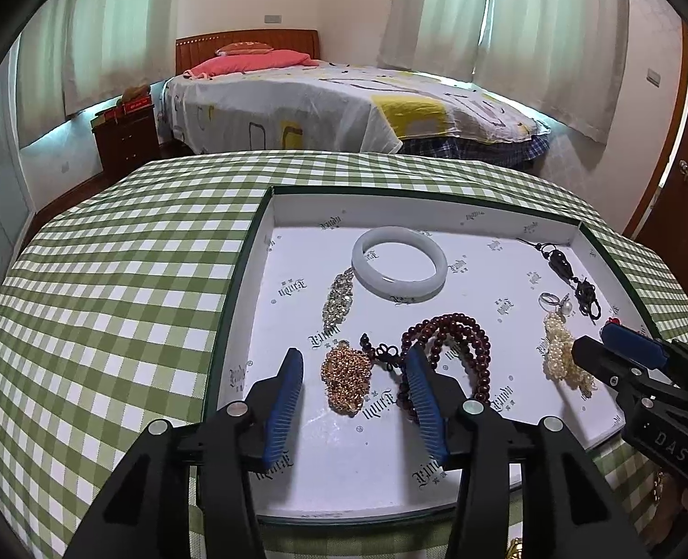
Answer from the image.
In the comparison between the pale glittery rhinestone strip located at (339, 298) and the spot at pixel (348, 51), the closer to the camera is the pale glittery rhinestone strip located at (339, 298).
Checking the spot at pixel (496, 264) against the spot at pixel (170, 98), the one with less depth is the spot at pixel (496, 264).
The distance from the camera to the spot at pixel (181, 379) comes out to 12.9 centimetres.
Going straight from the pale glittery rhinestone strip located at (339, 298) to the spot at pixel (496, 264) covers 14.0 centimetres.
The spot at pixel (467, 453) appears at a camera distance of 6.0 centimetres.
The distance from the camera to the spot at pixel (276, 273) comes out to 18.8 centimetres.
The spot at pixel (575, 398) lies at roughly 12.5 centimetres from the camera.
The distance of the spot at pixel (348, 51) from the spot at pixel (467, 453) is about 272.6 centimetres.
